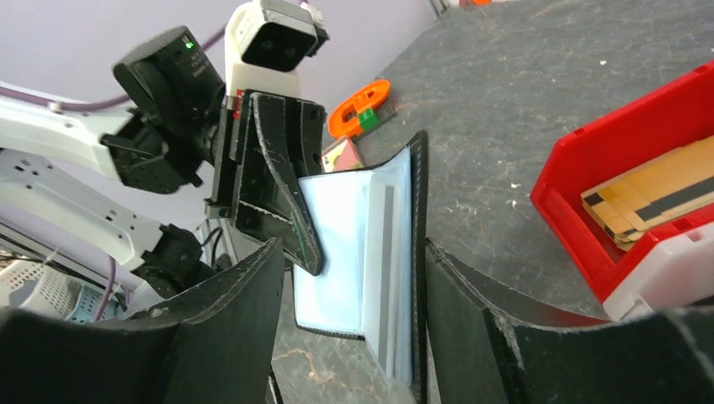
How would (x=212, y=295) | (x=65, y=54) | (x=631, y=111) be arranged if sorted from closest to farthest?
(x=212, y=295) < (x=631, y=111) < (x=65, y=54)

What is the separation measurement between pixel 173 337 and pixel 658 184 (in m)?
0.362

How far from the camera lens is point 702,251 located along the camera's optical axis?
204 millimetres

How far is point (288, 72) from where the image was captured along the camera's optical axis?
0.886 feet

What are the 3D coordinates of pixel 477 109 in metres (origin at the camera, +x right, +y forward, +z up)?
(0.178, 0.527, 0.136)

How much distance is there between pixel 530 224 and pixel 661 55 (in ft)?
0.820

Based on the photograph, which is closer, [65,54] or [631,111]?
[631,111]

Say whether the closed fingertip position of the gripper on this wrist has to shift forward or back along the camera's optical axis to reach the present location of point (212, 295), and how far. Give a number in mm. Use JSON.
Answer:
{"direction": "back", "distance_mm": 62}

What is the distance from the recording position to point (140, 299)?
788mm

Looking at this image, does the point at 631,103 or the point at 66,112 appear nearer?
the point at 631,103

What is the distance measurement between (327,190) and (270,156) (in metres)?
0.046

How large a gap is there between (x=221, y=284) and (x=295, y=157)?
0.561 feet

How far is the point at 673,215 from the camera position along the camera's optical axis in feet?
0.887

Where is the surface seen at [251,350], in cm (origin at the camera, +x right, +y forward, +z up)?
(-2.9, 10.0, -4.1)

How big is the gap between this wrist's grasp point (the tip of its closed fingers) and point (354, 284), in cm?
6.7

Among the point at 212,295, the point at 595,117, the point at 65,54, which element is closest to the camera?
the point at 212,295

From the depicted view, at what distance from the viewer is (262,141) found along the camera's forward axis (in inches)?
9.28

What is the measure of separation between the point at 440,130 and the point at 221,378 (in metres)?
0.517

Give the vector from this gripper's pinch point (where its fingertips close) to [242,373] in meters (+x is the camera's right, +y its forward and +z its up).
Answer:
(-0.027, -0.058, -0.026)

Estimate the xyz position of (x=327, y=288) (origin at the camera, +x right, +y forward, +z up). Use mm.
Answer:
(-17, 222, -52)

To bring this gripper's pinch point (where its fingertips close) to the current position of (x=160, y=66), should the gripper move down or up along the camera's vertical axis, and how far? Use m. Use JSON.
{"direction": "up", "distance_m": 0.120}

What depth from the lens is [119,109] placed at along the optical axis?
1.167ft

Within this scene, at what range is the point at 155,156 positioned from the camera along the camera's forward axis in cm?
33.1

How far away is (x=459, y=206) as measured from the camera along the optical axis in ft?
1.413

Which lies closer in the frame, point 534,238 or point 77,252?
point 534,238

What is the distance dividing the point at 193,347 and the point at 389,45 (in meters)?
0.918

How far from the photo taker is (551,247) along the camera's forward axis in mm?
334
